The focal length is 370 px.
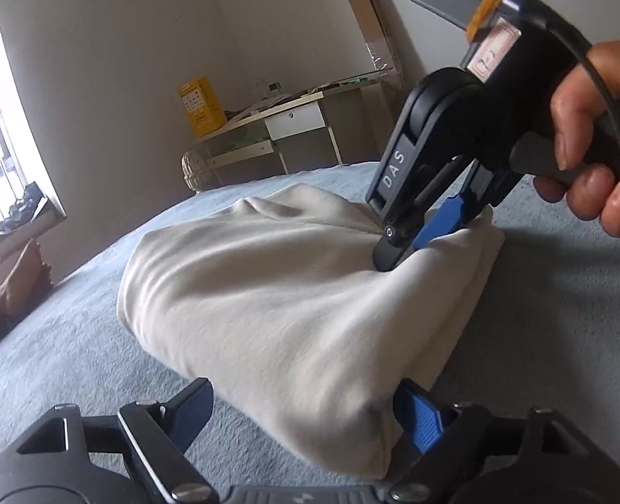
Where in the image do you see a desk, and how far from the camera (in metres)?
[284,122], 1.394 metres

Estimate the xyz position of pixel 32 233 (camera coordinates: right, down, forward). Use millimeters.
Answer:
(-1249, -128, 1333)

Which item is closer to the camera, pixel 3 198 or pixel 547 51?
pixel 547 51

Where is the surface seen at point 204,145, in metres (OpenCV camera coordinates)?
(-0.522, -0.542, 1.754)

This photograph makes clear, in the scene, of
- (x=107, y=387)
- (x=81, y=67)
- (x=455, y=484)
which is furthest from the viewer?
(x=81, y=67)

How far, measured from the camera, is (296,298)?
0.19m

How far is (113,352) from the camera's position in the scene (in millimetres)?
330

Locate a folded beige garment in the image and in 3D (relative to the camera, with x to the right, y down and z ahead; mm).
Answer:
(289, 306), at (-10, 27, 186)

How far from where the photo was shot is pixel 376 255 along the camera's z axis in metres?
0.24

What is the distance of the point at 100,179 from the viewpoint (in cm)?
145.4

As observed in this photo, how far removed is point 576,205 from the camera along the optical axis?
0.14 meters

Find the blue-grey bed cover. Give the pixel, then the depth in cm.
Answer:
(65, 355), 36.5 cm

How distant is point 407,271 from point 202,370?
119 mm

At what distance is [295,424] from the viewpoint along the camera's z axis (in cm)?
13.7

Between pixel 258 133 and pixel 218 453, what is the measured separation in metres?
1.52

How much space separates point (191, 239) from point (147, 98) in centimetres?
164.5

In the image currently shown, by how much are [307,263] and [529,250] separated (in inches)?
7.02

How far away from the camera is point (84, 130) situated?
138.2cm

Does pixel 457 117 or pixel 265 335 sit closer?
pixel 457 117

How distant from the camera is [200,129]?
1666 millimetres
